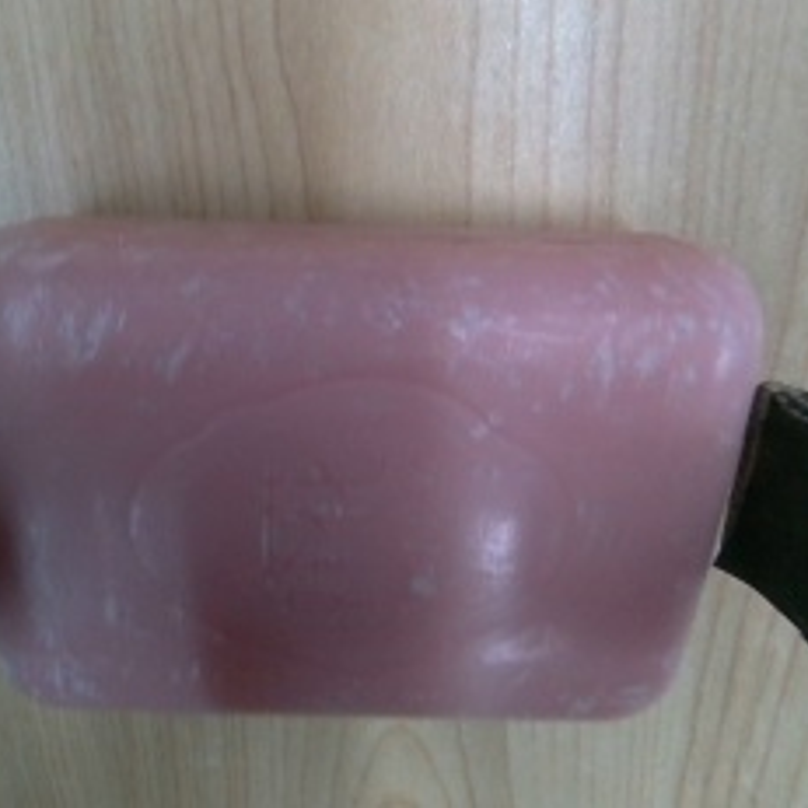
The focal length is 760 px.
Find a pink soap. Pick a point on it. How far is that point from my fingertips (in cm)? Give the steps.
Where the fingertips would meet: pixel (369, 446), depth: about 11.2 cm
Pink soap: pixel (355, 445), depth: about 6.7 cm
Ahead = object depth - fingertip depth = 6.7 - 11.2 = -4.5 cm
Right of the fingertips: about -0.5 cm
Down from the fingertips: about -0.3 cm
Total distance = sqrt(ahead^2 + right^2 + down^2) = sqrt((-4.5)^2 + (-0.5)^2 + (-0.3)^2) = 4.5 cm
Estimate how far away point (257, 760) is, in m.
0.12
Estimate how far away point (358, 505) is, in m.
0.07
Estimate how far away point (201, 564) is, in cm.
7.1
